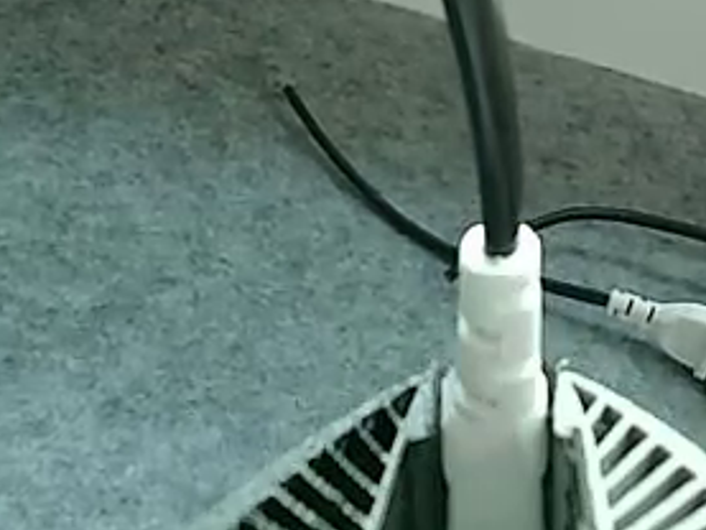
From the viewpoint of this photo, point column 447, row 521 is 13.1 cm away.
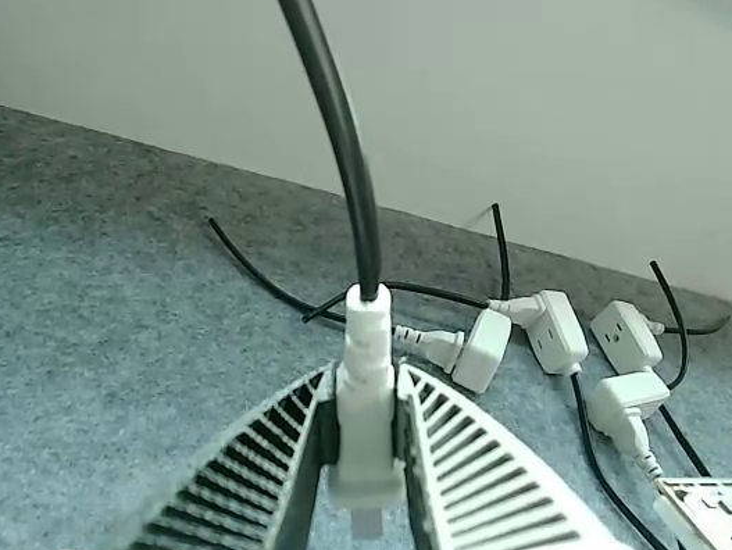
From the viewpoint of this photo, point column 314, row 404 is 12.3 cm away.
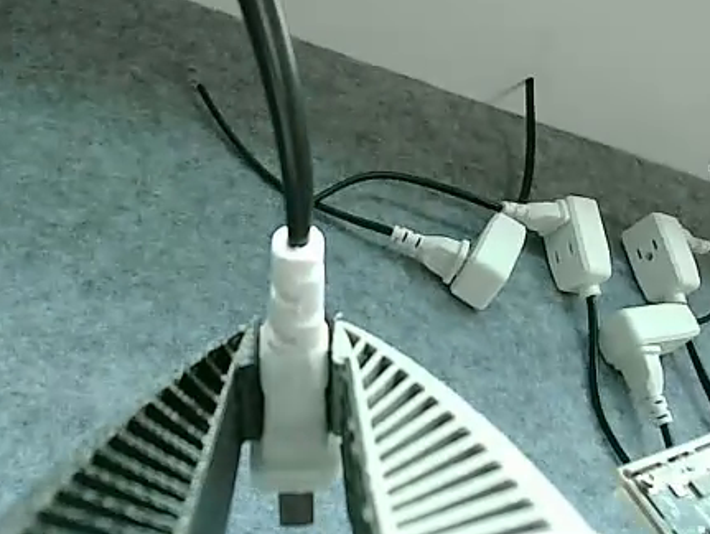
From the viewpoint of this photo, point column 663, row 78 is 47.4 cm away.
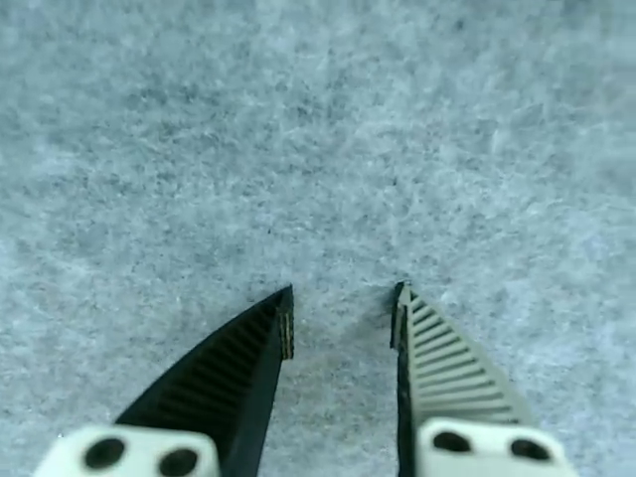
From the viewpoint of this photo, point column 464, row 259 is 13.4 cm away.
